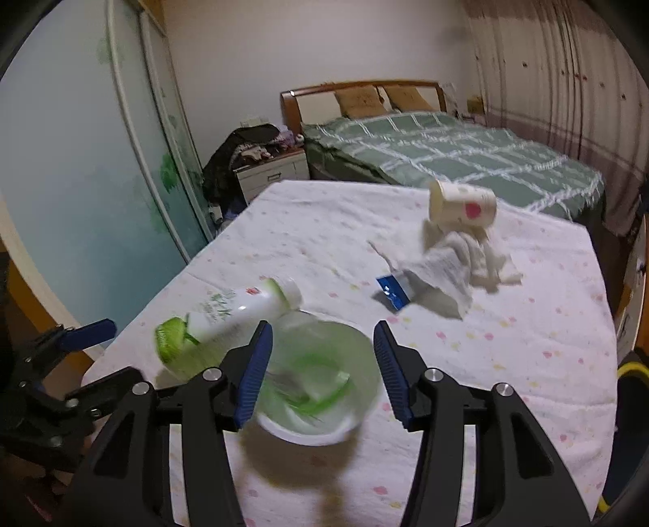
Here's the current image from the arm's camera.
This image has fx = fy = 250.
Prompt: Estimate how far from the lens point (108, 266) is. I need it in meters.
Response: 0.403 m.

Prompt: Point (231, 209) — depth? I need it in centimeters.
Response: 198.7 cm.

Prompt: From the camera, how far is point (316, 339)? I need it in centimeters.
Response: 15.5 cm.

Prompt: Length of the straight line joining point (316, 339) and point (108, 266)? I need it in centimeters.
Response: 53.5 cm.

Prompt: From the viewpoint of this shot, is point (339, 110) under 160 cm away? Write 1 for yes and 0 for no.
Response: 0

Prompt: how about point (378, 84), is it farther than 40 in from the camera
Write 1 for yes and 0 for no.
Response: 1

